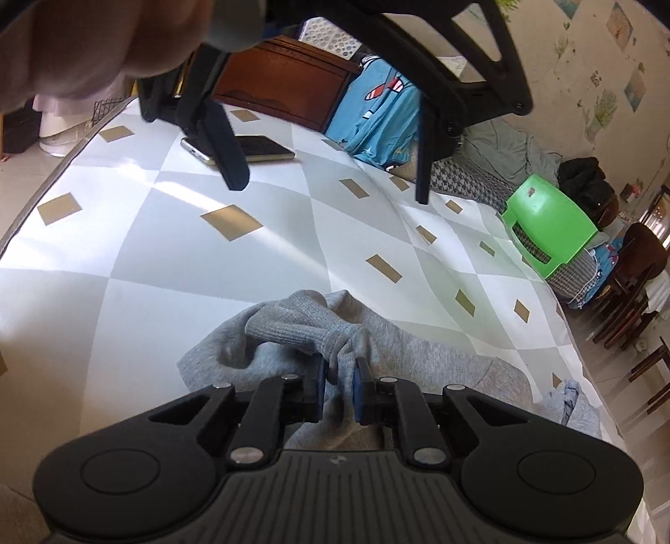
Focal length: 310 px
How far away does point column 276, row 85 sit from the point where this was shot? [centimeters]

The camera is 75.2 cm from point column 276, row 85.

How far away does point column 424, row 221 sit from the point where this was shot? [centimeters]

The camera is 62.3 cm from point column 424, row 221.

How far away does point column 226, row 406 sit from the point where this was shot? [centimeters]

The camera is 8.0 cm from point column 226, row 406.

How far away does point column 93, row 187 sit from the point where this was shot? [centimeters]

The camera is 23.9 cm from point column 93, row 187.

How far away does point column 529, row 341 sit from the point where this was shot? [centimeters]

The camera is 51.1 cm from point column 529, row 341.

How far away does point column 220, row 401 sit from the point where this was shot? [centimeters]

The camera is 7.7 cm from point column 220, row 401.

